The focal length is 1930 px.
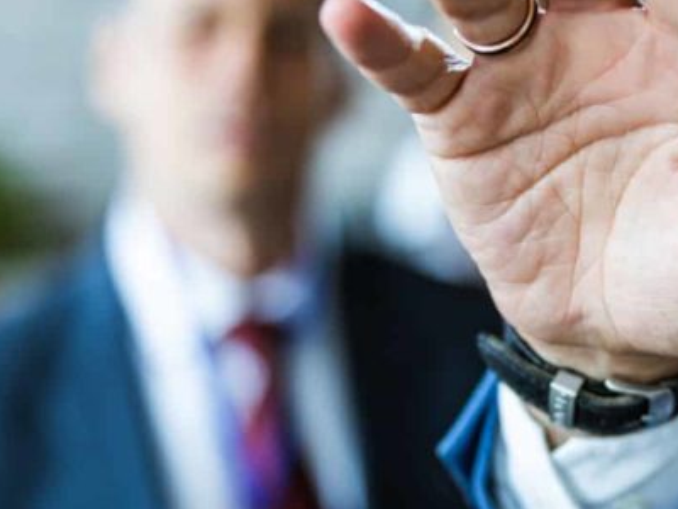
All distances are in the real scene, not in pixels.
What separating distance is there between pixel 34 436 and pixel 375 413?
1.22 ft

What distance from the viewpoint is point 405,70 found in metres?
0.88

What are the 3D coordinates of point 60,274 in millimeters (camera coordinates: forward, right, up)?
(2315, -321, -23)

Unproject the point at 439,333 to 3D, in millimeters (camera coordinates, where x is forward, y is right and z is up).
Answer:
(2220, 115, -91)

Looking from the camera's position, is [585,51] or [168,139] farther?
[168,139]

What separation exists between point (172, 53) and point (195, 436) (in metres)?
0.52

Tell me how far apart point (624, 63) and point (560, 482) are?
9.8 inches

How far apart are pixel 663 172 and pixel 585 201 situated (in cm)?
4

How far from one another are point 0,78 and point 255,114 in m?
5.89

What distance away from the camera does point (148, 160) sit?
2474mm

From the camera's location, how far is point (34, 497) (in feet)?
6.67

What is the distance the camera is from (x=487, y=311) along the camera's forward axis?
7.20 ft

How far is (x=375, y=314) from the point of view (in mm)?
2267

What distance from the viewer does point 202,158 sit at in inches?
92.9

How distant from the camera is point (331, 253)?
7.82 feet

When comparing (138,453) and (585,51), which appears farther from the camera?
(138,453)

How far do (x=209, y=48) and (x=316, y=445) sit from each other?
0.53 m

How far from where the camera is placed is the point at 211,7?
244 centimetres

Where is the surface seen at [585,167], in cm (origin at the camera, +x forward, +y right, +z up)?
(97, 12, 4)

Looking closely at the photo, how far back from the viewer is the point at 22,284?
7.50m
